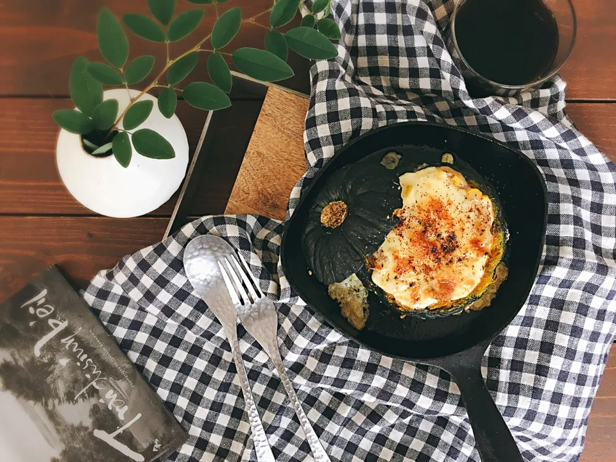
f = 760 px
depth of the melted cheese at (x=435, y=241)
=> 54 centimeters
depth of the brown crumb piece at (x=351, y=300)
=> 58 centimeters
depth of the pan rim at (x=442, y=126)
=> 54 centimeters
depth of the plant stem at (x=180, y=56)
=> 47 centimeters
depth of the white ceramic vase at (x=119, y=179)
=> 52 centimeters
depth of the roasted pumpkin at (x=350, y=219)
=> 52 centimeters
